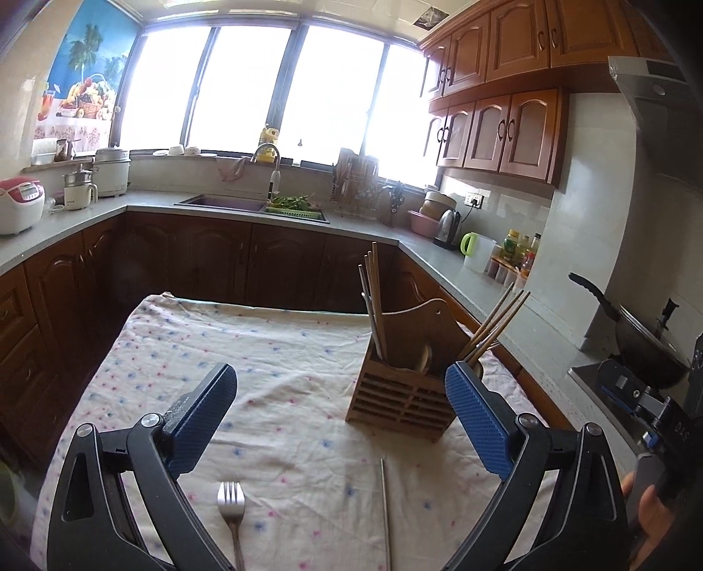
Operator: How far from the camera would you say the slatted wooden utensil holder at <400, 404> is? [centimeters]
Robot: approximately 31.6 cm
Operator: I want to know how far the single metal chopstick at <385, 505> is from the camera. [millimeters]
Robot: approximately 228 mm
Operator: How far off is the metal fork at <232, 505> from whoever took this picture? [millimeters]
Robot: approximately 187 mm
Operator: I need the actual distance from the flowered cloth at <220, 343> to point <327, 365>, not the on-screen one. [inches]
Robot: approximately 7.5 in
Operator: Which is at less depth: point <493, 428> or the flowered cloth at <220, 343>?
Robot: point <493, 428>
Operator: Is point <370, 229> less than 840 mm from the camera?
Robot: no
